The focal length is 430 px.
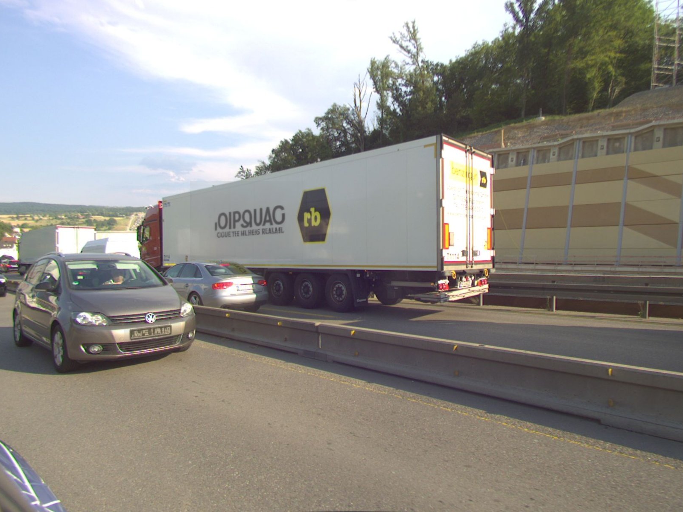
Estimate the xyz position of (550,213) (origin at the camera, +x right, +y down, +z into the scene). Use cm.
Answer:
(2392, -465, 4796)

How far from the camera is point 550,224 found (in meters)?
47.8

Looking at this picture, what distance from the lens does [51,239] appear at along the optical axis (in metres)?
32.6

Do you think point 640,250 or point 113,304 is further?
point 640,250

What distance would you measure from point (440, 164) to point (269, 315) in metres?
5.49

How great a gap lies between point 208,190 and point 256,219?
3210 mm

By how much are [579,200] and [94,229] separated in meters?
47.3

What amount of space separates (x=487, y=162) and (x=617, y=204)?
41.6 metres

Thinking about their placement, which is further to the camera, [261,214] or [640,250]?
[640,250]

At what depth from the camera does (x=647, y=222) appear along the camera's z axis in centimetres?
4172

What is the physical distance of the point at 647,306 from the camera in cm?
991

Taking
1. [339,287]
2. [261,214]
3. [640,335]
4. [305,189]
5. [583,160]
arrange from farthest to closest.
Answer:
[583,160], [261,214], [305,189], [339,287], [640,335]

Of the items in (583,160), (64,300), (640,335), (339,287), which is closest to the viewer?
(64,300)

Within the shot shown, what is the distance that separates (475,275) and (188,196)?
37.4 ft

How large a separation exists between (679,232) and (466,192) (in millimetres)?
42338

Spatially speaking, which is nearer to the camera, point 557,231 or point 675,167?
point 675,167

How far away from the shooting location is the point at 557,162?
4836 cm

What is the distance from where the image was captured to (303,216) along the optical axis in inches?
470

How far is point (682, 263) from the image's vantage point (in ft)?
119

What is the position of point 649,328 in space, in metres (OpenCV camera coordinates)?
(5.97, 1.37, 8.08)

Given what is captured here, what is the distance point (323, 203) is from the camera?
453 inches

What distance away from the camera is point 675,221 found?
40.3m

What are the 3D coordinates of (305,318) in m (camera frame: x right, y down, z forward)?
(-0.86, 1.47, 10.39)
